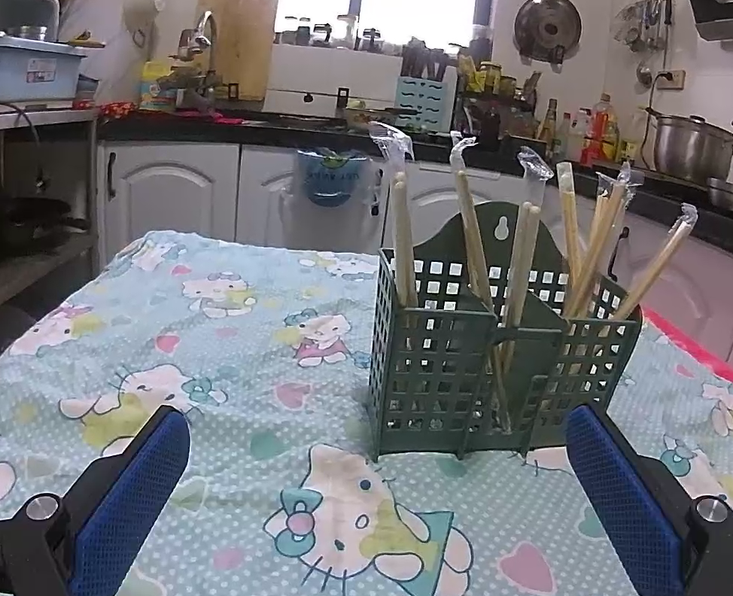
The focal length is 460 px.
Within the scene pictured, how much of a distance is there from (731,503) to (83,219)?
144.2 centimetres

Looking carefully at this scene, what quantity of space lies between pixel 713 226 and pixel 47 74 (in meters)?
1.41

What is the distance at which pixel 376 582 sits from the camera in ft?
0.64

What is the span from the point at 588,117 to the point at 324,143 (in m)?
0.95

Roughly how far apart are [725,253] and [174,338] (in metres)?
0.76

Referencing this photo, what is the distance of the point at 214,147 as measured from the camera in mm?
1137

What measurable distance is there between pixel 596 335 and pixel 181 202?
1.15 meters

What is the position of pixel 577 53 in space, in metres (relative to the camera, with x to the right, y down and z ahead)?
(0.879, -1.017, 1.594)

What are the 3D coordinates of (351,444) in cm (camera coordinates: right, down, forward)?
(-1.0, 9.7, 29.9)

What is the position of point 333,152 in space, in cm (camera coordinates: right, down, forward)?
(-8.8, -37.9, 116.7)

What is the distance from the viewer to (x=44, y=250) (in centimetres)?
94.7

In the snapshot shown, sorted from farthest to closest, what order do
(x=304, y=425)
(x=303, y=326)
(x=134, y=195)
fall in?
(x=134, y=195) → (x=303, y=326) → (x=304, y=425)

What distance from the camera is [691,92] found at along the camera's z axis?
3.818 feet

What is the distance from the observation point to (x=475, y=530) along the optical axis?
0.23 meters

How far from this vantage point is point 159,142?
3.658ft

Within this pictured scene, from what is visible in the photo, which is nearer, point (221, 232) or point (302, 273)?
point (302, 273)

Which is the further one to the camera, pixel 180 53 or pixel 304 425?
pixel 180 53

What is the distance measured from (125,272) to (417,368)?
42.8 cm

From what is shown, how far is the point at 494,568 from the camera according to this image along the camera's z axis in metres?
0.21

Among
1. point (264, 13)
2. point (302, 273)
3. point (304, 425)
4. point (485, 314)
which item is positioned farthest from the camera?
point (264, 13)

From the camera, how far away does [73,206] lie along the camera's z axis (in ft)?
3.67

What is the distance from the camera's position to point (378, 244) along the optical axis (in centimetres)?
128.3

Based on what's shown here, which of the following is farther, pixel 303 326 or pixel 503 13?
pixel 503 13
